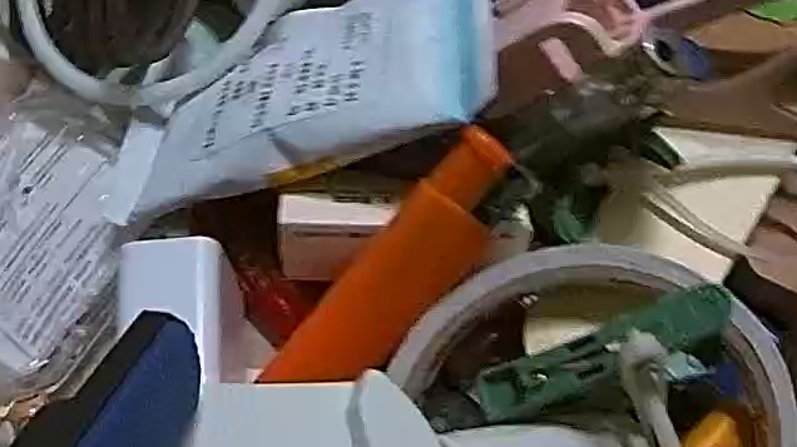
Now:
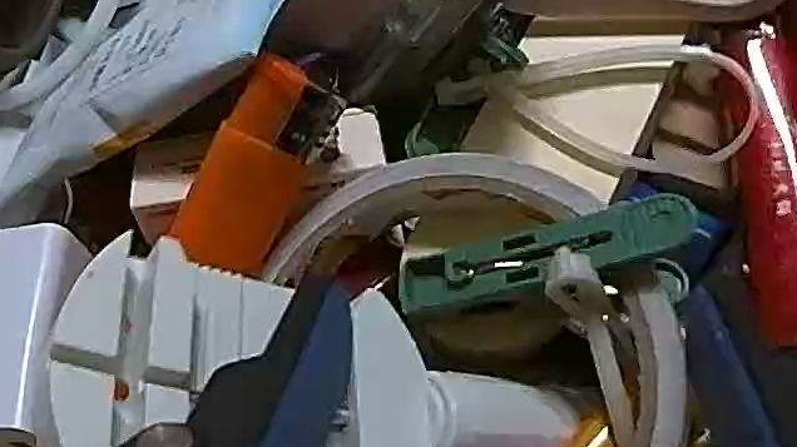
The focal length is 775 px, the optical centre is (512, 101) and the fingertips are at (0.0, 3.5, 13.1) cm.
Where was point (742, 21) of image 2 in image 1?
out of view
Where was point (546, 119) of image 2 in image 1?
[675, 206]
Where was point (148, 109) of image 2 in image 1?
[333, 149]
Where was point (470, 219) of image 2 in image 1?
[603, 296]
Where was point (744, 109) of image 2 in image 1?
out of view
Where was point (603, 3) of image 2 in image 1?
[728, 108]
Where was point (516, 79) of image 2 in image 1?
[657, 172]
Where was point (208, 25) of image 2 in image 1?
[399, 80]
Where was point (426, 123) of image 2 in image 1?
[574, 200]
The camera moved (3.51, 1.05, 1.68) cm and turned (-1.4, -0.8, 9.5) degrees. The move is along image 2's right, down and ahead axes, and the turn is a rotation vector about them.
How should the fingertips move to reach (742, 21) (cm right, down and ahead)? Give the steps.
Same point in image 1: out of view, so can't triangulate
Estimated depth: about 16.2 cm
Right of the camera: about 5.0 cm
Down from the camera: about -1.7 cm
Offset = (right, down, depth) - fingertips = (5.0, -1.7, 16.2) - (0.0, 3.5, 13.1) = (5.0, -5.2, 3.1) cm
Between the fingers? no
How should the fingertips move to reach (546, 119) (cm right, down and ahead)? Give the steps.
Same point in image 1: (675, 206)
Lens distortion: small
Corrected for the turn = (675, 206) rotated by (1.4, 0.8, -9.5) degrees = (699, 158)
Parallax in x = 699 - 546 = 153 px
Pixels from centre = 699 - 512 = 187 px
Depth = (focal length * move right - pixels from centre * move ahead) / parallax = (775 * 3.51 - 187 * 1.68) / 153 = (2720.25 - 314.16) / 153 = 2406.09 / 153 = 15.7 cm
Right of the camera = (x - centre x) * depth / focal length = (546 - 512) * 15.7 / 775 = 0.7 cm
Down from the camera = (y - centre y) * depth / focal length = (119 - 101) * 15.7 / 775 = 0.4 cm
Offset = (right, down, depth) - fingertips = (0.7, 0.4, 15.7) - (0.0, 3.5, 13.1) = (0.7, -3.1, 2.6) cm
Between the fingers? no
